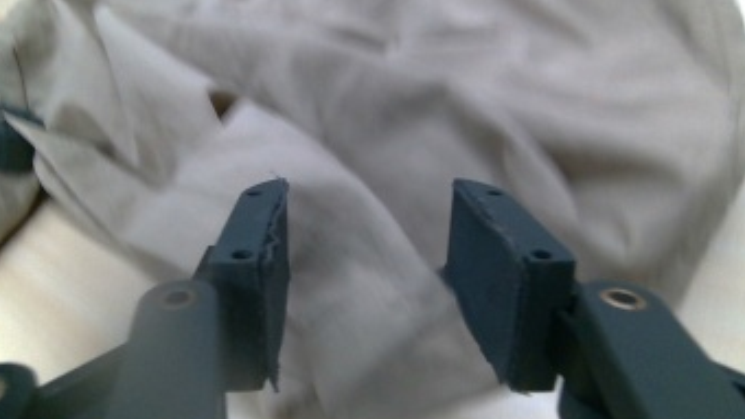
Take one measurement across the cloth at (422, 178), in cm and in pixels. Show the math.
Real span: about 28.8 cm
Edges: (38, 178), (741, 178)
Span in the image = 741 - 38 = 703 px
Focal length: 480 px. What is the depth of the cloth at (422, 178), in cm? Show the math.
Distance from the camera = focal length * real span / span in the image = 480 * 28.8 / 703 = 19.7 cm
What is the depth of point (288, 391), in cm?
15.3
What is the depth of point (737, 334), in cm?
14.3
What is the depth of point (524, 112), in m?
0.192
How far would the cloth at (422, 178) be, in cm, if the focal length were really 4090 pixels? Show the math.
Distance from the camera = focal length * real span / span in the image = 4090 * 28.8 / 703 = 167.6 cm
